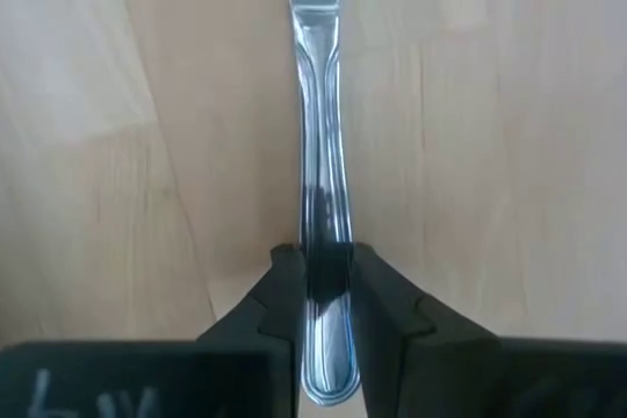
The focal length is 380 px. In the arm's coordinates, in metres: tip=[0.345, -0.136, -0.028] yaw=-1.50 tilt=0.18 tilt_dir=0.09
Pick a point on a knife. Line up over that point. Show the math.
Knife: at (325, 232)
Where the gripper would land: (321, 272)
Error right in the image ≈ -0.002 m
Error up in the image ≈ 0.017 m
Image right, in the arm's axes = (cos(yaw), sin(yaw)) = (cos(-1.50), sin(-1.50)) = (0.071, -0.997)
Image up, in the arm's axes = (-sin(yaw), cos(yaw)) = (0.997, 0.071)
Move = error right × image right + error up × image up = -0.002 × (0.071, -0.997) + 0.017 × (0.997, 0.071) = (0.017, 0.003) m
Target = tip + move = (0.345, -0.136) + (0.017, 0.003) = (0.362, -0.133) m
Length of the move = √(0.017² + 0.003²) = 0.017 m
Lined up before the move (within 0.02 m)? 0.017 < 0.02, so yes
